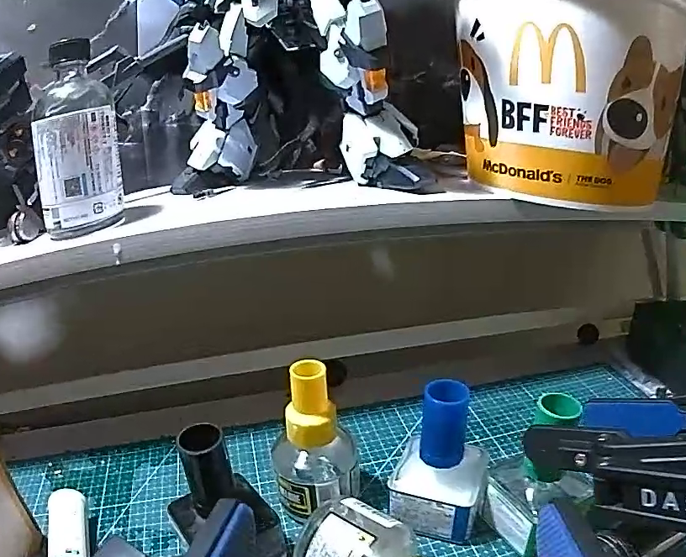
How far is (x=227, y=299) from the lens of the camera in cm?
37.0

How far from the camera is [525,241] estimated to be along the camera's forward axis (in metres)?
0.414

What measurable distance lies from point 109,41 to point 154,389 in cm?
26.5

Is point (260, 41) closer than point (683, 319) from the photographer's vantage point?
Yes

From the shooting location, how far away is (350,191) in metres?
0.317

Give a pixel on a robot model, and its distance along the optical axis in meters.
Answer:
(282, 7), 0.281 meters

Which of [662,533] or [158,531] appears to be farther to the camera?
[158,531]

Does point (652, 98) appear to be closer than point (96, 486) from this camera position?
Yes

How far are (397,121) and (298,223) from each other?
0.092m

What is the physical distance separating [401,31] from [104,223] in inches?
10.70

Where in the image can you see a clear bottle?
(76, 141)

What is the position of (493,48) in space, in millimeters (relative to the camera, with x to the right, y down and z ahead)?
(81, -136, 270)

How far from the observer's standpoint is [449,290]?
401 millimetres

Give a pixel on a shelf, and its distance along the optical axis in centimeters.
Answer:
(231, 225), 27.3 centimeters

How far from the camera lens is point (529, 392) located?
354mm

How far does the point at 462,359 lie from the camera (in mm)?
400

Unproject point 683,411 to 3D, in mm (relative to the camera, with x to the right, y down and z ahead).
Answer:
(147, 52, 185)

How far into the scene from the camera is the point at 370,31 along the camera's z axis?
255 mm

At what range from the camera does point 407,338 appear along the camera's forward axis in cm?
39.4

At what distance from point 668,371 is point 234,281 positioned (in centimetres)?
34.1
